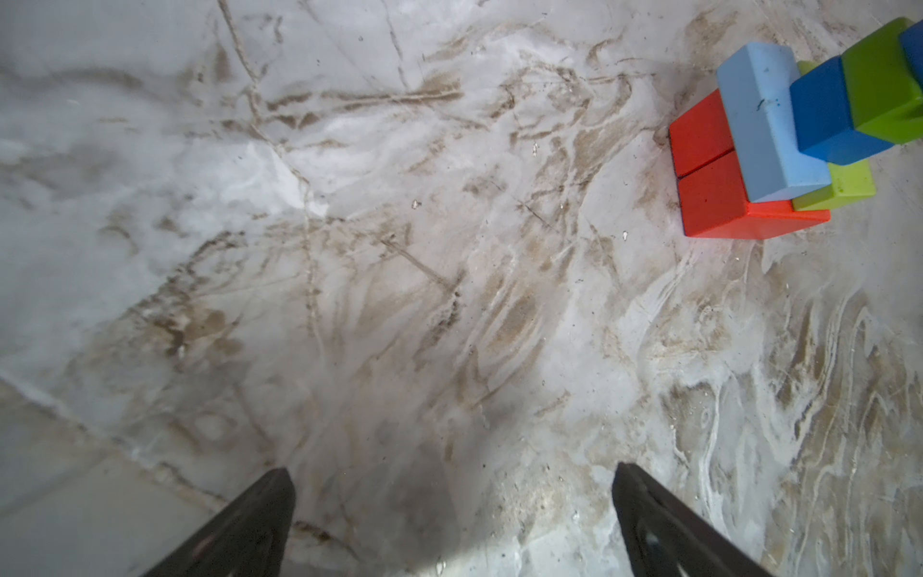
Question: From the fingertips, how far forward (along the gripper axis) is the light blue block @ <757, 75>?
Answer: 9.9 cm.

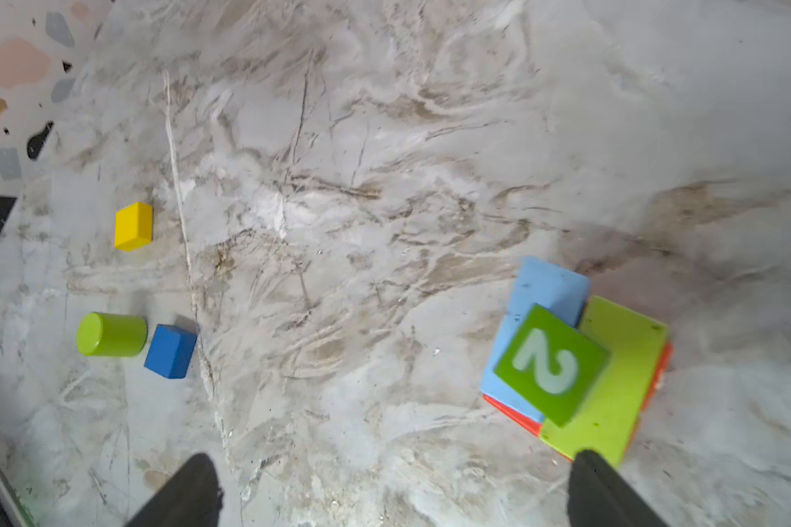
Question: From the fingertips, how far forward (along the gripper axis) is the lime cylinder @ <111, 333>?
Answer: 21.1 cm.

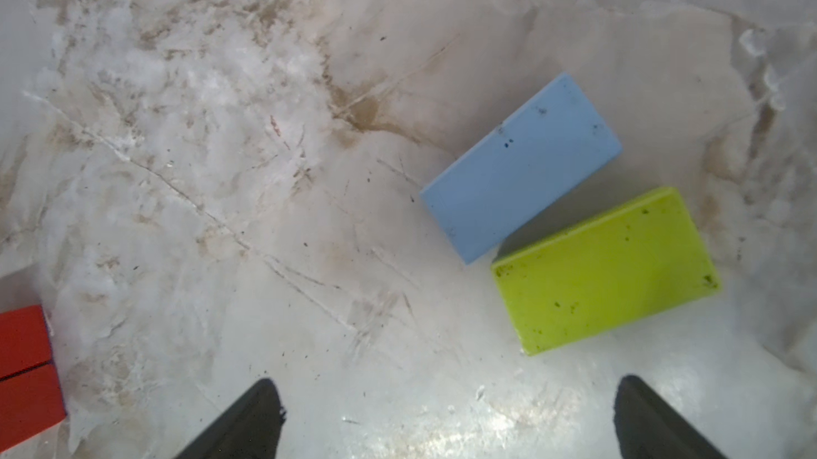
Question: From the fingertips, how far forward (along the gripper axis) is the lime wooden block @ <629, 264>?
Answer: 2.7 cm.

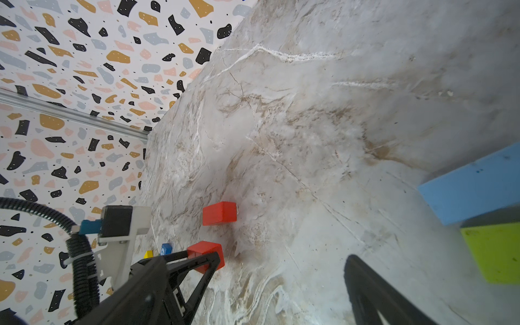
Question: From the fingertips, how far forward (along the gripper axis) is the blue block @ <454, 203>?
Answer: 3.7 cm.

